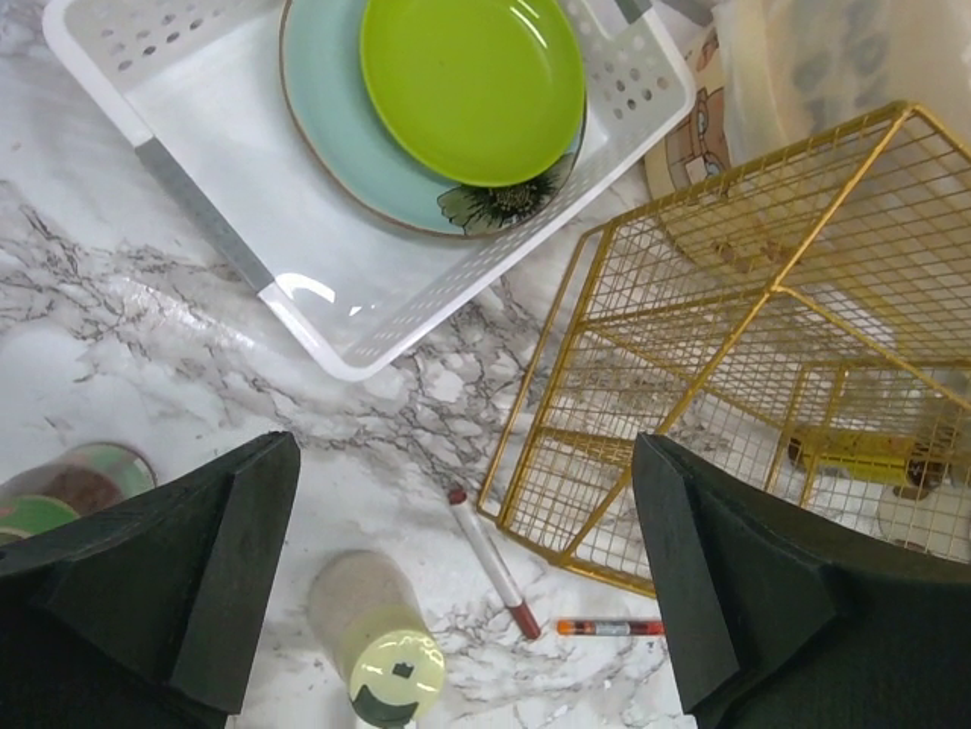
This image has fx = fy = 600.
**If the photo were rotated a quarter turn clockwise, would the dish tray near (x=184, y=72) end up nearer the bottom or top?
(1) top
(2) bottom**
1

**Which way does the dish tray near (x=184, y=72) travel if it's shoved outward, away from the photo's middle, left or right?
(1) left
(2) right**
1

